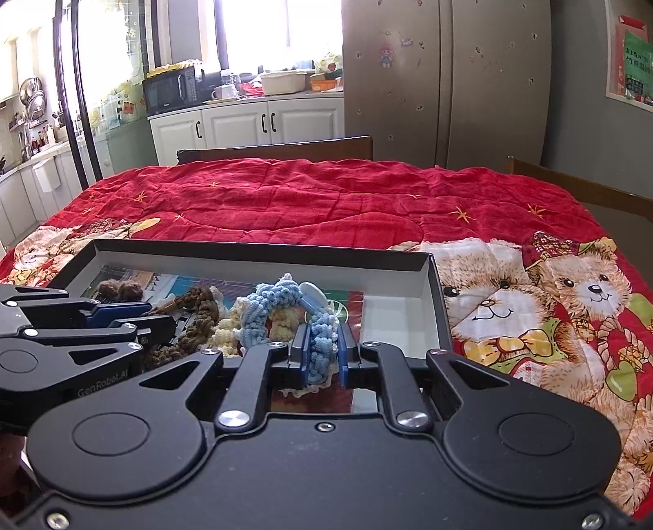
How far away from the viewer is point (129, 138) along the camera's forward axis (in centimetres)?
166.4

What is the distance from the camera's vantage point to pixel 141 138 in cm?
177.7

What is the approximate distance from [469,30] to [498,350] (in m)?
1.24

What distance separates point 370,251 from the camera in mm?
210

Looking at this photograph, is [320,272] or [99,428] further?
[320,272]

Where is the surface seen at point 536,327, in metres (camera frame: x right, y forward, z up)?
(0.157, 0.181, -0.052)

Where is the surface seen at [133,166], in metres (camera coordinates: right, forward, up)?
(-1.358, 1.778, 0.638)

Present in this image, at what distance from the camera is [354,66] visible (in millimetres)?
1033

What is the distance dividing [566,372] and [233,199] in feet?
1.30

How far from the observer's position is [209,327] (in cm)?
18.0

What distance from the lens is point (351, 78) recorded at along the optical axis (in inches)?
41.91

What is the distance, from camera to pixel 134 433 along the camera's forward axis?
4.3 centimetres

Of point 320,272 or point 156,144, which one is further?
point 156,144

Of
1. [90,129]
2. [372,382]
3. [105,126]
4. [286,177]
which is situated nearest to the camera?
[372,382]

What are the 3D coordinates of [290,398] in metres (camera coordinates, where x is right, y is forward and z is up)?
(-0.019, 0.153, -0.077)

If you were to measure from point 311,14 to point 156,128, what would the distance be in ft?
4.22

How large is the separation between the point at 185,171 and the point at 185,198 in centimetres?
12.1

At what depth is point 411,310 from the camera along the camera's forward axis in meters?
0.20

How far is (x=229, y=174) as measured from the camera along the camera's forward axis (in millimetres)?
447

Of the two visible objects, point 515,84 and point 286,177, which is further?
point 515,84

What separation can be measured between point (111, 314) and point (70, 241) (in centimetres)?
30.6

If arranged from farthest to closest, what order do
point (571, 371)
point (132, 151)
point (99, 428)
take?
point (132, 151) > point (571, 371) > point (99, 428)

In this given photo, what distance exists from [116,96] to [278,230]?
2071 mm
